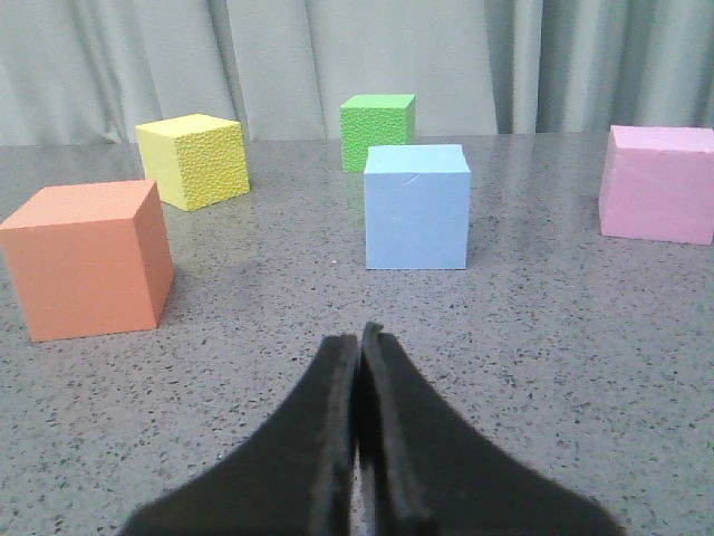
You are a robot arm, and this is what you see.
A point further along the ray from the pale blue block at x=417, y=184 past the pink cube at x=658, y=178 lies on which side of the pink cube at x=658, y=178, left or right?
Right
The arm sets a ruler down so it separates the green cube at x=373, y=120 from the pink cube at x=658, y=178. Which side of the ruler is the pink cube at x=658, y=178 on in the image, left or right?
Right
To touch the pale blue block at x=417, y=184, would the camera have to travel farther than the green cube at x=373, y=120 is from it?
No
